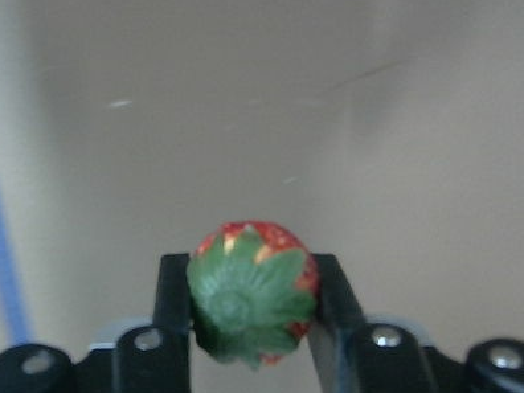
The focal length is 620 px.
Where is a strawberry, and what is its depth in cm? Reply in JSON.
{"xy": [253, 277], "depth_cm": 12.6}
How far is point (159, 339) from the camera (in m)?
0.111
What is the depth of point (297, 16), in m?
0.180
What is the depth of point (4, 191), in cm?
21.3
